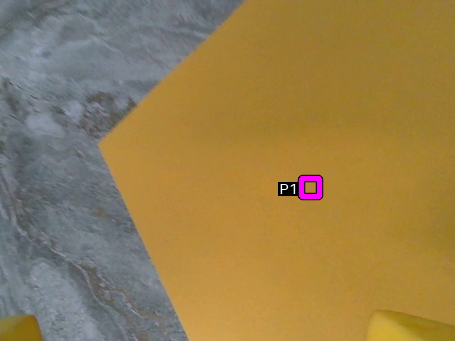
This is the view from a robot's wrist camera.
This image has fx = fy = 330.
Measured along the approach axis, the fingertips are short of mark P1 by 5.6 cm.
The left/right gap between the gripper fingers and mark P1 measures 4.4 cm right.
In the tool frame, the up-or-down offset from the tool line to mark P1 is 2.0 cm up.
